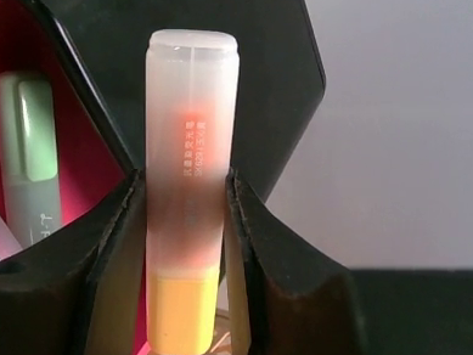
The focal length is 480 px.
### If the gripper swept sideways toward the highlighter @ (23, 93), which of its sides, right or left, would the gripper reach first, as seen from the camera?
a) right
b) left
a

### Which of the gripper's sides, left or right, faces the highlighter @ (23, 93) from the wrist camera's view?
a) left
b) right
a

